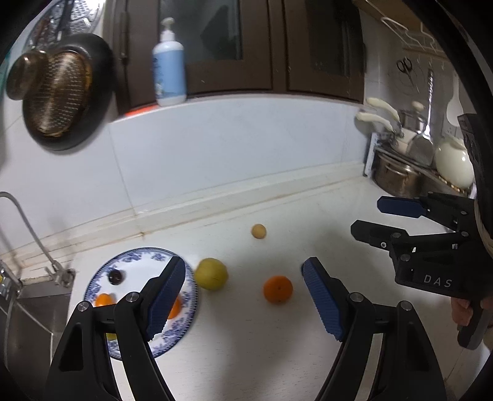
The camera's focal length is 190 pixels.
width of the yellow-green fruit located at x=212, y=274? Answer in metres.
0.047 metres

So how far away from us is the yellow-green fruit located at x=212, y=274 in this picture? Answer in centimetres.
24.9 centimetres

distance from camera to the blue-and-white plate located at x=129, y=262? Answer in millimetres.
298 millimetres

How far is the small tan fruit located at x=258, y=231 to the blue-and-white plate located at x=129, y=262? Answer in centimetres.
25.2 centimetres

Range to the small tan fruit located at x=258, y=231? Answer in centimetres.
34.9 centimetres

